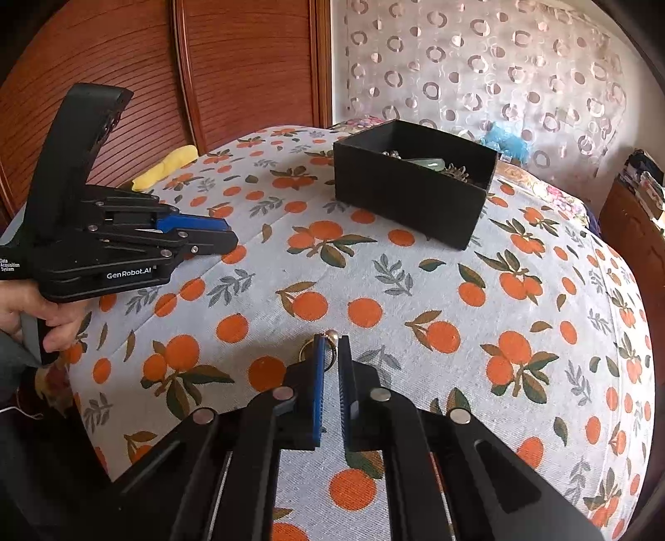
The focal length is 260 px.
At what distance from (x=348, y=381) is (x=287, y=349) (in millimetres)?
63

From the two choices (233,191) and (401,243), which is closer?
(401,243)

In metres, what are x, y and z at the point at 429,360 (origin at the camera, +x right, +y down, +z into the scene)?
(0.054, 0.044, 0.129)

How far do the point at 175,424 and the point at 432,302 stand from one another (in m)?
0.170

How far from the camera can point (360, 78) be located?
164.2 centimetres

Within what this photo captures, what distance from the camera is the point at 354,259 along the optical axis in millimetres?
180

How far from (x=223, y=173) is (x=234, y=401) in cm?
28.3

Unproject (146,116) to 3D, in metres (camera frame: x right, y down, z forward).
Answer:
(-0.594, -0.527, 0.530)

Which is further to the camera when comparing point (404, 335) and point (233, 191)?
point (233, 191)

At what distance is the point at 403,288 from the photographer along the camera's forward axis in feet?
0.532

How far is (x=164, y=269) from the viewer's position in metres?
0.118

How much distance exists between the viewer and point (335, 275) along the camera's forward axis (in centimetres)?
17.1

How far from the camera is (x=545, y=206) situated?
0.235 meters

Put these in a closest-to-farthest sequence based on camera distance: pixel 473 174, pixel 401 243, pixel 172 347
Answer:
pixel 172 347, pixel 401 243, pixel 473 174

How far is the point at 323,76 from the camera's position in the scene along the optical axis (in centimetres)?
102.7

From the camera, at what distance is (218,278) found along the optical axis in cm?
17.2

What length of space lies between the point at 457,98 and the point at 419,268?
1996 millimetres

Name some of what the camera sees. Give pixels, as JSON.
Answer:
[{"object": "gold ring", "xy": [328, 346]}]
